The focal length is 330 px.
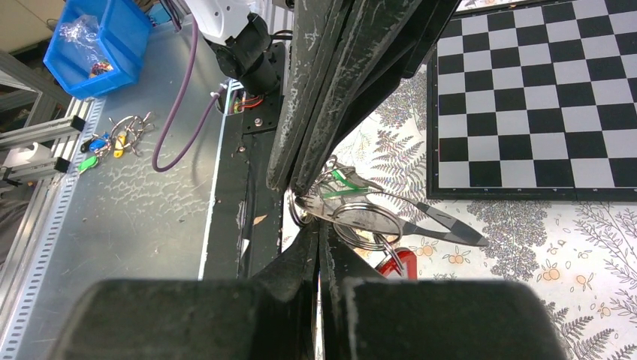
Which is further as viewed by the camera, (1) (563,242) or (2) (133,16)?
(2) (133,16)

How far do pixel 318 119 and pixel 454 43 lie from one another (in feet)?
1.539

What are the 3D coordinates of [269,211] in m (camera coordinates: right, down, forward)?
(-0.079, 0.041, 0.491)

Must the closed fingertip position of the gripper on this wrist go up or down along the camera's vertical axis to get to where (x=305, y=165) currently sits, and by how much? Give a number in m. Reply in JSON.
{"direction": "up", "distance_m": 0.025}

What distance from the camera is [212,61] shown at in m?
0.679

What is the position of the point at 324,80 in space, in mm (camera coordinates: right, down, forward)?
(1, -33, 104)

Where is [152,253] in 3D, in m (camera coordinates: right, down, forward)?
(-0.277, 0.113, 0.527)

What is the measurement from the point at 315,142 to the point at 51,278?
2.281 feet

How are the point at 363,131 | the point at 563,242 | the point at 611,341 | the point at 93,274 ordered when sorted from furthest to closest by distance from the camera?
the point at 93,274 > the point at 363,131 > the point at 563,242 > the point at 611,341

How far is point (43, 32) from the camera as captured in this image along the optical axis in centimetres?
217.9

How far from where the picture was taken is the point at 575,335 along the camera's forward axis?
324mm

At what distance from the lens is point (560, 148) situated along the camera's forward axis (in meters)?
0.380

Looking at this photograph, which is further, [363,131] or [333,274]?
[363,131]

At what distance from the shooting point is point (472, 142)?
41.6cm

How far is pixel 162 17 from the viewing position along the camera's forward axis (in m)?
0.799

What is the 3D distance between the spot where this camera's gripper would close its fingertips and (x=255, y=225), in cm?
35.5

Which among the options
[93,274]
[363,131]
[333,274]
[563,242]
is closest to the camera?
[333,274]

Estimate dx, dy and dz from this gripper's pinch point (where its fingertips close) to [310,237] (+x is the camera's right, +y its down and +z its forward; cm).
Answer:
(-0.3, 0.0, -3.6)

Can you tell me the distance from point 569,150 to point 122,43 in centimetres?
83.4

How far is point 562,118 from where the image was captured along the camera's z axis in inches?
15.44

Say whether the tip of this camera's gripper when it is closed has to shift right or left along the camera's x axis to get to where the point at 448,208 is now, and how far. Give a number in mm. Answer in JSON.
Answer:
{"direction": "right", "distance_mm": 163}

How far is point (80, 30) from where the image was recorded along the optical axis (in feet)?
2.232

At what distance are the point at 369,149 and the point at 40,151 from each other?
744 mm

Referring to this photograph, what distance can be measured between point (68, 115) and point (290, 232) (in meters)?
0.684

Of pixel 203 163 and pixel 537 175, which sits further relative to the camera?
pixel 203 163

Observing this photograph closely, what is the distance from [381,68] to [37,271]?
2.456 ft

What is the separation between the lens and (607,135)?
0.369 metres
